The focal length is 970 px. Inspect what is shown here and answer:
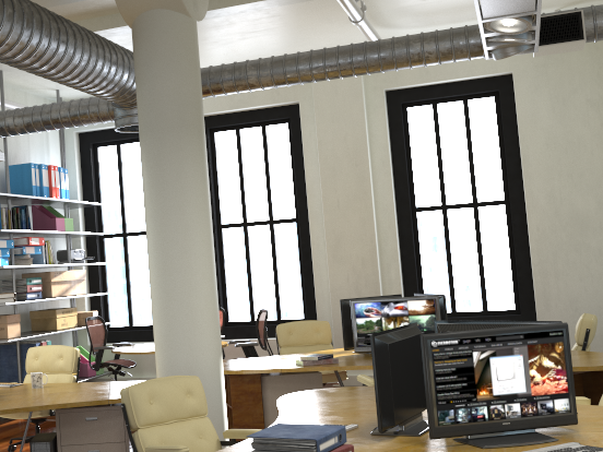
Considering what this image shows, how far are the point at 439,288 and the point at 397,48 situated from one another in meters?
11.9

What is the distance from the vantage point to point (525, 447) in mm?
4992

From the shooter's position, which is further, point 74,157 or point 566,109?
point 74,157

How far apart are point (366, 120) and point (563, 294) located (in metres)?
3.28

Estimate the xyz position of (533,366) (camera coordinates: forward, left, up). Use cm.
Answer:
(523, -111, -70)

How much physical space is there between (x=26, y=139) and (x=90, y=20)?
3.89 meters

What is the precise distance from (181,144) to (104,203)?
13.1 meters

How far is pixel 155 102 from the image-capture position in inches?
292

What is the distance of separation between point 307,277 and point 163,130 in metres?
6.96

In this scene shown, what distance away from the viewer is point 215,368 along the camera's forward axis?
7433mm

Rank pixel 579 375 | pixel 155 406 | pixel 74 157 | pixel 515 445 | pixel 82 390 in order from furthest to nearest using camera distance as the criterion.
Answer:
pixel 74 157 > pixel 579 375 > pixel 82 390 > pixel 155 406 > pixel 515 445

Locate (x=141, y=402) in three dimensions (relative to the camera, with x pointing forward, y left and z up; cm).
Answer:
(585, 96, -108)

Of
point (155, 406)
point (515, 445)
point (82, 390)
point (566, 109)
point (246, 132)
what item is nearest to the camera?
point (515, 445)

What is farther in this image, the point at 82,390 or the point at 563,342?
the point at 82,390

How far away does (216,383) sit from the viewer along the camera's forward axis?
7.43 m

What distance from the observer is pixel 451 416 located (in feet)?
16.5

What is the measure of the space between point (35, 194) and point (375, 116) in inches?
187

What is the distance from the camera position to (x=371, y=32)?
1055cm

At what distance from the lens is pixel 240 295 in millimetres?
20598

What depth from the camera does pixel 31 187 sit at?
12468mm

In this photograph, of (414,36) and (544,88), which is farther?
(544,88)

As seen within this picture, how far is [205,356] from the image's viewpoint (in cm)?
737

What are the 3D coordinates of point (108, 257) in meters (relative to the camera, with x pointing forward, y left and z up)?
(20.10, 3.99, -0.66)
